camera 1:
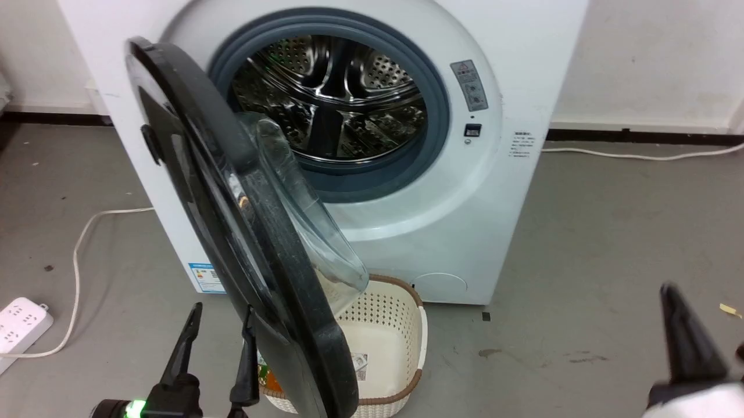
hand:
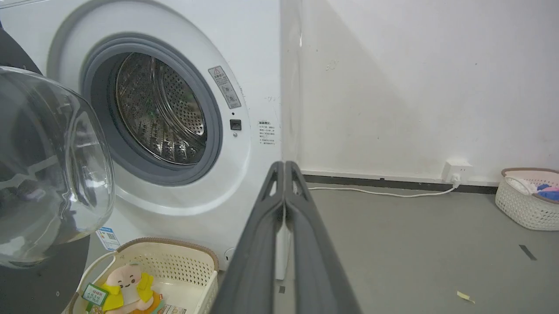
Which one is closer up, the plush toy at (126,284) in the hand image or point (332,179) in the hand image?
The plush toy at (126,284) in the hand image.
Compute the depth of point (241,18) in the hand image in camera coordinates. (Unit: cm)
About 32.6 centimeters.
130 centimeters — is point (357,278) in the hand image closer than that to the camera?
Yes.
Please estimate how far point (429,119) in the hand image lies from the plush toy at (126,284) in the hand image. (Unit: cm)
About 111.0 centimeters.
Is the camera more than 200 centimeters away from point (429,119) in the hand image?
No.
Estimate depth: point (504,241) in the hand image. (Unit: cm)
About 69.6 centimeters.
